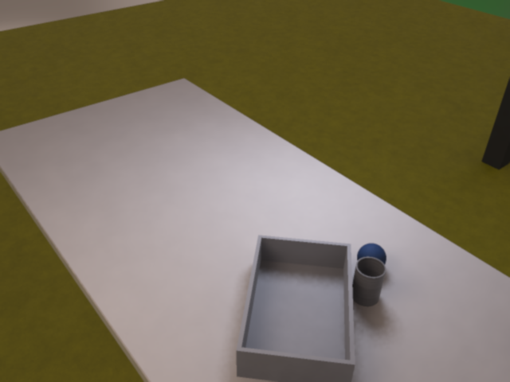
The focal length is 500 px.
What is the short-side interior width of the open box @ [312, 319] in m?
0.164 metres
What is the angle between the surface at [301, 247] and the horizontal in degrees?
90 degrees
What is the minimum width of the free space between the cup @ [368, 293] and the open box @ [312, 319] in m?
0.006 metres
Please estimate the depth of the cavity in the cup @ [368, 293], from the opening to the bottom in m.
0.073 metres
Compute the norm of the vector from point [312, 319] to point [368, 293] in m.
0.111 metres
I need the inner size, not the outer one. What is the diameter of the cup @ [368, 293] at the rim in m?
0.049 metres
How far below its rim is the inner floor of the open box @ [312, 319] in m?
0.060 metres
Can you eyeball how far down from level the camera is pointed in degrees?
36 degrees
